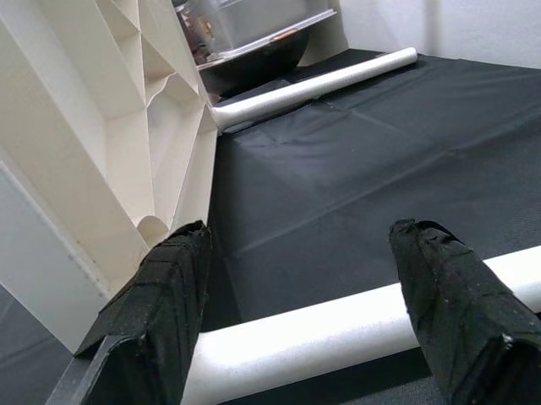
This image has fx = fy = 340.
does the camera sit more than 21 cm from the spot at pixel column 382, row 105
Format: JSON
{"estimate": true}
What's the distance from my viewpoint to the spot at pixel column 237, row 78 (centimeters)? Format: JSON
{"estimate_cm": 86.2}
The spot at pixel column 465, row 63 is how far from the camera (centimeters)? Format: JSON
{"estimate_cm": 54.4}
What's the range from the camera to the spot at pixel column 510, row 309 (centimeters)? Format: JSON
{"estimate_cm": 6.2}
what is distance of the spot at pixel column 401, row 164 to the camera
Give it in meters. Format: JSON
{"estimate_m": 0.355}
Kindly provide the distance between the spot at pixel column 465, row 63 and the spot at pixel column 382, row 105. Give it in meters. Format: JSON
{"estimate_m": 0.174}
